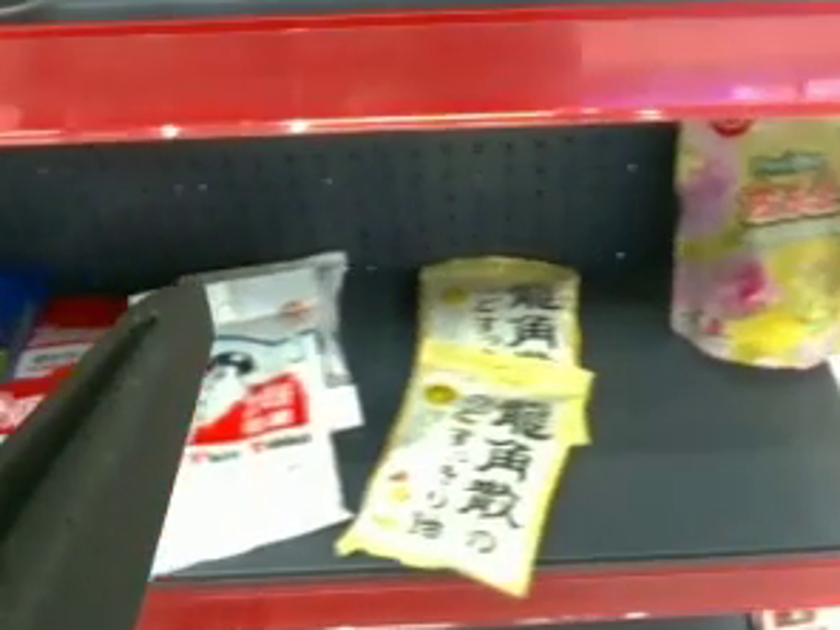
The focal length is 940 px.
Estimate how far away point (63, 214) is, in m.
0.772
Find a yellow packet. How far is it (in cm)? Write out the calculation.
Pixel: (489, 427)
Edge pixels: (394, 434), (552, 496)
Apparent size = sqrt((552 - 394)**2 + (496 - 434)**2) = 170 px
True size ~ 12.4 cm
Depth = focal length * true size / apparent size = 940 * 12.4 / 170 = 68.6 cm
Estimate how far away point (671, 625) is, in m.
1.015
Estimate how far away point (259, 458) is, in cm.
66.3
